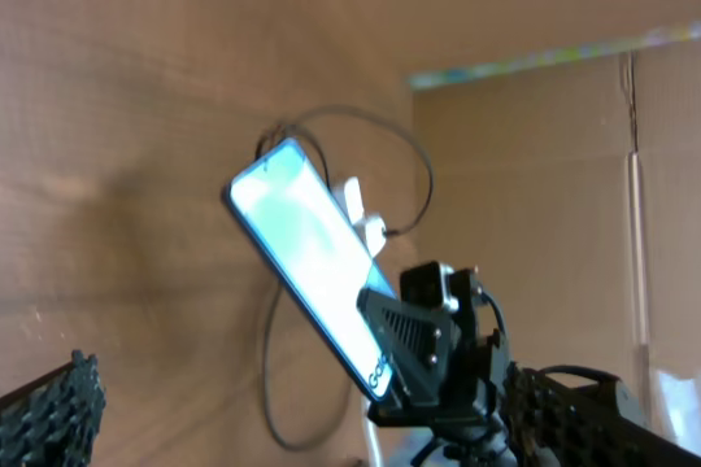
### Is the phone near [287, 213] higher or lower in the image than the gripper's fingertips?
higher

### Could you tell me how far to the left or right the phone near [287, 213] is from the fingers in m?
left: 0.011 metres

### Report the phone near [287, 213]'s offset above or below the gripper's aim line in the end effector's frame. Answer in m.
down: 0.027 metres

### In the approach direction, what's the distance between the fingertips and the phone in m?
about 0.159 metres

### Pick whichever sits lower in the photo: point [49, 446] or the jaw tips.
point [49, 446]

